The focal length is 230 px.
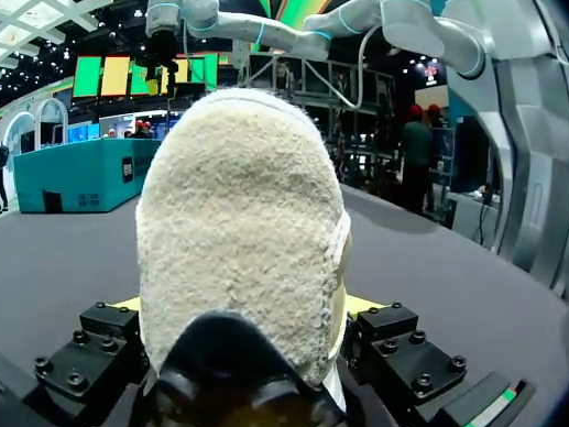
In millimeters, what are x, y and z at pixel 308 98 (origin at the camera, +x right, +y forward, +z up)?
(279, 2231, 1200)

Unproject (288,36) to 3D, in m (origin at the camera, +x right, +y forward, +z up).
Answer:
(0.032, 0.576, 0.550)

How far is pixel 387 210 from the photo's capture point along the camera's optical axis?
46.3cm

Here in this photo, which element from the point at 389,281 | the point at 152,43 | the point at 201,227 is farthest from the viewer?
the point at 152,43

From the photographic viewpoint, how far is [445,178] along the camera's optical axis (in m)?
1.86

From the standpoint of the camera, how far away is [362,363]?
7.2 centimetres

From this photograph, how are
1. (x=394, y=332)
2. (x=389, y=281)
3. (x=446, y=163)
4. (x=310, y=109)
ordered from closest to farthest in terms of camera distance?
(x=394, y=332) → (x=389, y=281) → (x=446, y=163) → (x=310, y=109)

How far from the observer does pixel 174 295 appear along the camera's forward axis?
0.04 meters

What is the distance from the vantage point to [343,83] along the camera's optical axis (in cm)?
233.5

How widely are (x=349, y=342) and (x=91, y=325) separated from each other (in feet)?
0.34

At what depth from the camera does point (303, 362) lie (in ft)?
0.15

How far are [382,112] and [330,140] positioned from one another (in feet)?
2.60

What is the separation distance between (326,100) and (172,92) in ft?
6.97

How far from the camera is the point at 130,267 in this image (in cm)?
18.8

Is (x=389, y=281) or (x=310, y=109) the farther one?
(x=310, y=109)

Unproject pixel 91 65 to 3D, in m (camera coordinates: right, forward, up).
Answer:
(-4.138, 2.999, 3.330)

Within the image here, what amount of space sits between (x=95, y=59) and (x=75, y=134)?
180.9 centimetres

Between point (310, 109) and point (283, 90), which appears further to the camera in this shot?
point (310, 109)

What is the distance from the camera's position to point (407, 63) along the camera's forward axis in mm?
2651

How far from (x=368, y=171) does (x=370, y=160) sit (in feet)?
0.54

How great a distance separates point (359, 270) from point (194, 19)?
2.360ft

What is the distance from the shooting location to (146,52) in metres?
0.40

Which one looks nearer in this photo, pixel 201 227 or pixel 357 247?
pixel 201 227
